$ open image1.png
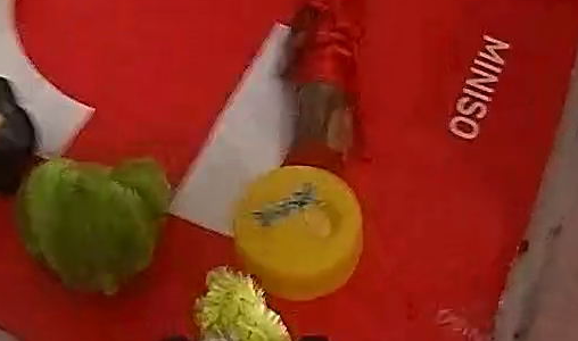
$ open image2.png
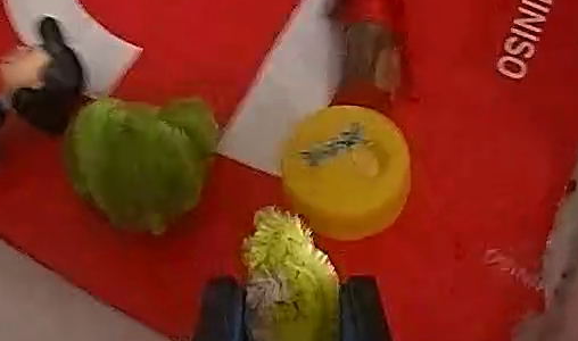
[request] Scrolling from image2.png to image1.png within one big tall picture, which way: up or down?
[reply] up
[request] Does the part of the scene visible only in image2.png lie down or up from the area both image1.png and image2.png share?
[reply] down
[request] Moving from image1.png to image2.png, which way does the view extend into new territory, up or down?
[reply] down
